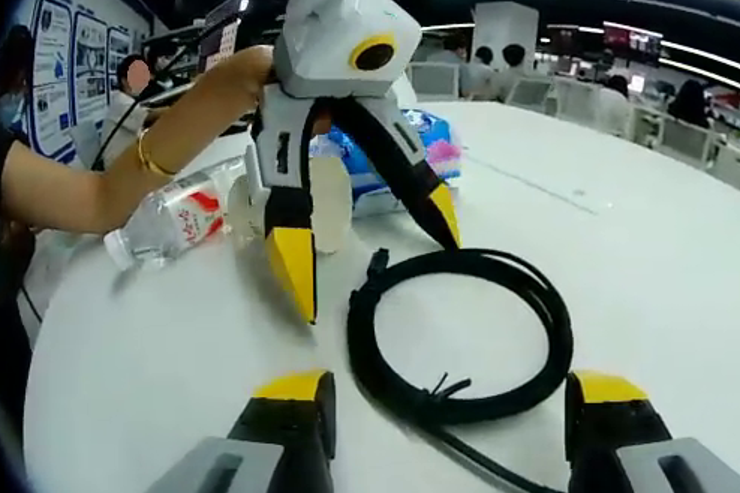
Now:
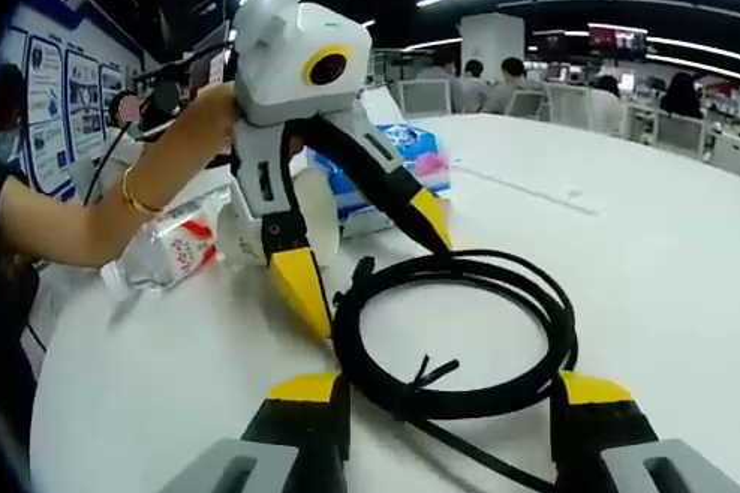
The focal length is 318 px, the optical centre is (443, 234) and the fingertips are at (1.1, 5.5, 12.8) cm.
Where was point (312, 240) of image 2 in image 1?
[315, 222]
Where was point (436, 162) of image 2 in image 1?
[448, 150]
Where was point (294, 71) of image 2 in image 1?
[342, 51]
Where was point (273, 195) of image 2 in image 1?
[287, 169]
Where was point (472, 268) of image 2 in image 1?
[479, 265]
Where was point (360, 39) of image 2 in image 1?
[410, 32]
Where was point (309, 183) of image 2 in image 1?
[324, 160]
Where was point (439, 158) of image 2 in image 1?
[451, 147]
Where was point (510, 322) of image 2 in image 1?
[514, 320]
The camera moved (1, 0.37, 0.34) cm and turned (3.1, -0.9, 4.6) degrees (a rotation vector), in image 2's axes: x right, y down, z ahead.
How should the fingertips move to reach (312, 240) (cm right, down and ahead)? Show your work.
Match in image 1: (315, 222)
Lens distortion: too large to triangulate
Depth ≈ 21.4 cm
Right of the camera ≈ -9.4 cm
Down from the camera ≈ 0.5 cm
From the fingertips = (right, down, depth) − fingertips = (-9.4, 0.5, 21.4) − (1.1, 5.5, 12.8) = (-10.5, -5.0, 8.6) cm
Would the fingertips close on that exact spot? no
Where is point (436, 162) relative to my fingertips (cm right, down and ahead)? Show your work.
Match in image 1: (448, 150)
Lens distortion: small
Without the rotation = (448, 150) rotated by (-3.1, 0.9, -4.6) degrees = (447, 168)
Shift in x = 447 − 436 = 11 px
Pixels from centre = 447 − 443 = 4 px
Depth = (focal length × move right − pixels from centre × move ahead) ÷ shift = (318 × 1 − 4 × 0.34) ÷ 11 = (318 − 1.36) ÷ 11 = 316.64 ÷ 11 = 28.8 cm
Right of the camera = (x − centre x) × depth ÷ focal length = (436 − 443) × 28.8 ÷ 318 = -0.6 cm
Down from the camera = (y − centre y) × depth ÷ focal length = (162 − 234) × 28.8 ÷ 318 = -6.5 cm
From the fingertips = (right, down, depth) − fingertips = (-0.6, -6.5, 28.8) − (1.1, 5.5, 12.8) = (-1.7, -12.0, 16.0) cm
Would the fingertips close on that exact spot? no
